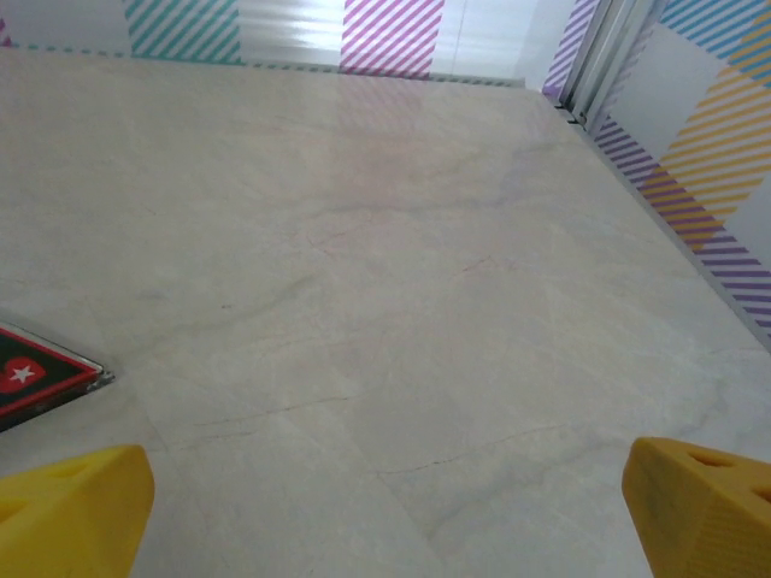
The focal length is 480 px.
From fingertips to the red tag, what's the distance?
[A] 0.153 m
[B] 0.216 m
A
